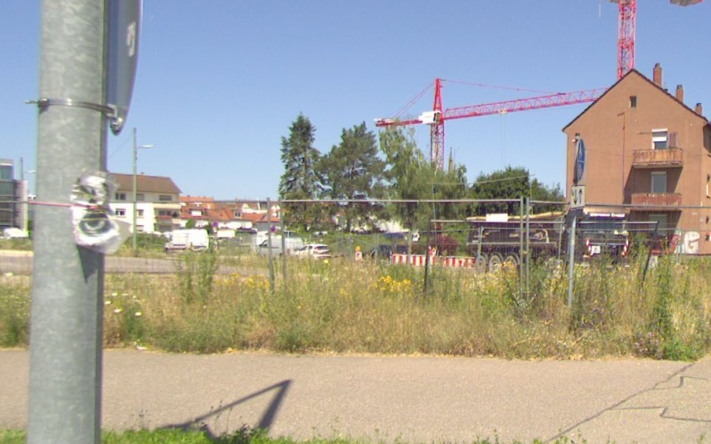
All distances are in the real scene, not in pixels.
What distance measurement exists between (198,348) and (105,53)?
734 centimetres

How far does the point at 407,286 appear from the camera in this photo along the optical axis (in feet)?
38.0

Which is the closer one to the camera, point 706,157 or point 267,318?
point 267,318

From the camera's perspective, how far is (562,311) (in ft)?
31.5

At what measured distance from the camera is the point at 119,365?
8.61 metres

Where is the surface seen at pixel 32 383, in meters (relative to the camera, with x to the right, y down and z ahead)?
(-3.17, 1.56, 7.80)

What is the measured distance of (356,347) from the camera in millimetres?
9338

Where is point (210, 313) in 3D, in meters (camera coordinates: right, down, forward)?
(-1.88, 1.17, 10.05)

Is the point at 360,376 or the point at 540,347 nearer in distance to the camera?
the point at 360,376

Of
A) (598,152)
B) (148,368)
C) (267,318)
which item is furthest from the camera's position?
(598,152)

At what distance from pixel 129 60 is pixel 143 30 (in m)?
0.22

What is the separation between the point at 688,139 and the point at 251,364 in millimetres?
44053

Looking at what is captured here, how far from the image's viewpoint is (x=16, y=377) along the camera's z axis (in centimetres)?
807

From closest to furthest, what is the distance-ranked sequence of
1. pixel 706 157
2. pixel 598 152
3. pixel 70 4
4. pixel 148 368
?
1. pixel 70 4
2. pixel 148 368
3. pixel 706 157
4. pixel 598 152

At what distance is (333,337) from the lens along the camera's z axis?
31.3 ft

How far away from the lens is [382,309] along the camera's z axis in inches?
378

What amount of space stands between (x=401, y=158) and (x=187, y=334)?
200ft

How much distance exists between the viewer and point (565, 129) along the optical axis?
50522 mm

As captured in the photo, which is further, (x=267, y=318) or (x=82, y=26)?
(x=267, y=318)

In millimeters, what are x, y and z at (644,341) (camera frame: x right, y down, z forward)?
(3693, 1473, 8933)

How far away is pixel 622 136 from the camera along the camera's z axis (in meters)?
48.2

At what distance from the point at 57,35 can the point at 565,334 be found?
798 centimetres

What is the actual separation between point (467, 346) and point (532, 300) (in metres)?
1.33
